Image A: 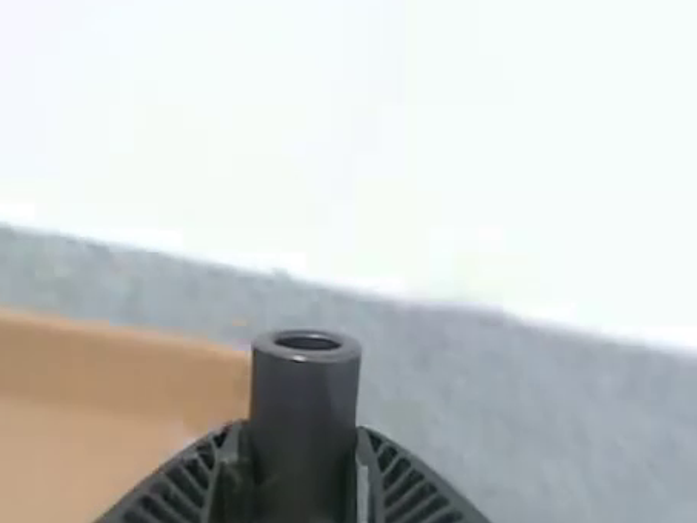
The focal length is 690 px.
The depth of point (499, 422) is 33.0cm.
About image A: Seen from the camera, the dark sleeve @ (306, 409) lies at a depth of 11.1cm.
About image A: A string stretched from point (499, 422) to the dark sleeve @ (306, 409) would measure 24.0cm.
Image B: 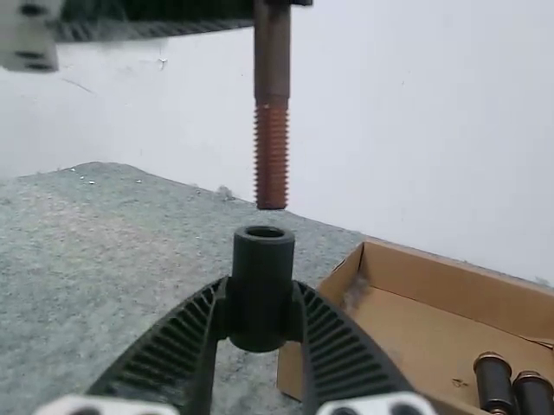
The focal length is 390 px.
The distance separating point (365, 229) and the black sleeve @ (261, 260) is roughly 38.0cm.
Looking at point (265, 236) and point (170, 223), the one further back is point (170, 223).
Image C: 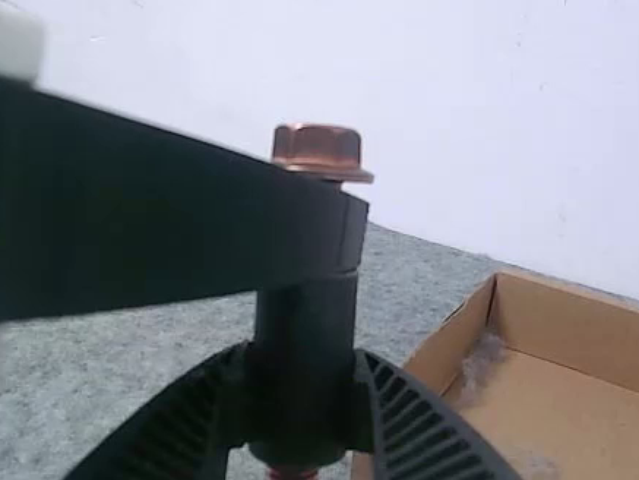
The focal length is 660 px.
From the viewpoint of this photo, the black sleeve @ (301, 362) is 11.6cm away.
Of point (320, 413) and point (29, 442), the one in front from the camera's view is point (320, 413).
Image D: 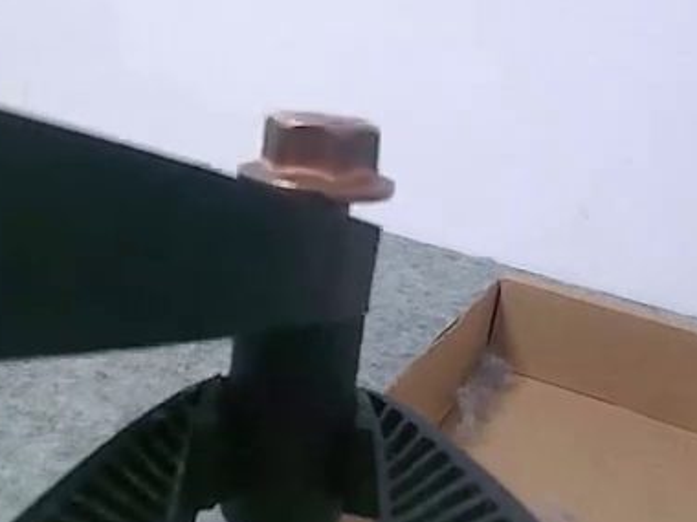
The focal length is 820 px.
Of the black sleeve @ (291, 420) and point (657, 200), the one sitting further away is point (657, 200).
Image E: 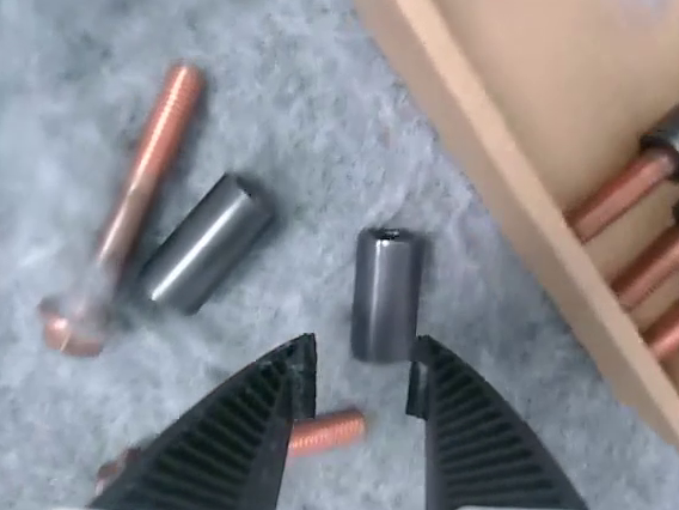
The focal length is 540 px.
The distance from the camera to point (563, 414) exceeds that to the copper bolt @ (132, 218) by 3.4cm.
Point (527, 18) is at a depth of 14.8cm.
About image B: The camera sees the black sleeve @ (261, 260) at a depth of 11.4cm.
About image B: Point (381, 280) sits 35.4cm from the camera.
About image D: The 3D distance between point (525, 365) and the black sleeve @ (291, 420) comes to 26.0cm.
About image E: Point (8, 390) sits 15.1cm from the camera.
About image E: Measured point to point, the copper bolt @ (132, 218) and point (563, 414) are 14.4cm apart.
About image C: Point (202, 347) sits 33.5cm from the camera.
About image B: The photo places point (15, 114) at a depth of 76.4cm.
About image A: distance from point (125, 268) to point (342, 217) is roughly 12.4cm
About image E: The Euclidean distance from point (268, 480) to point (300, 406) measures 2.0cm.
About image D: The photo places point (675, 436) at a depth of 33.1cm.
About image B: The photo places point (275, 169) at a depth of 10.7cm.
